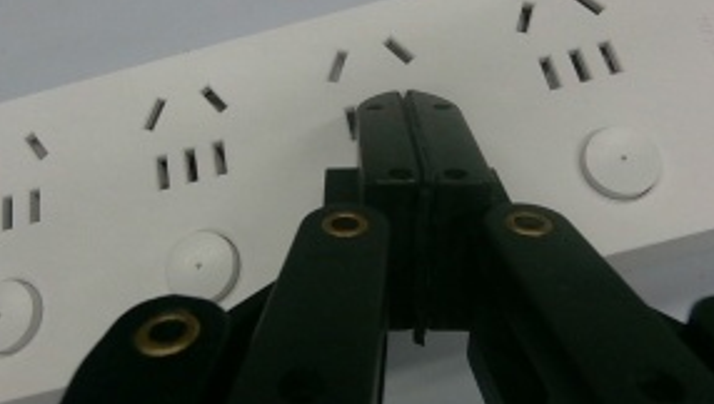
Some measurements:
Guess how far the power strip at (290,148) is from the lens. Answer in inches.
4.5 in
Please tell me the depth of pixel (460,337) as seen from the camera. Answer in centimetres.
12.9 cm
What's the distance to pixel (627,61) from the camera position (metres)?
0.108 m
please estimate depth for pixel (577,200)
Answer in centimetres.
10.2 cm
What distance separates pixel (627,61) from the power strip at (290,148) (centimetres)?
7.2 cm
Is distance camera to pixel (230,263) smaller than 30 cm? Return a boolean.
true
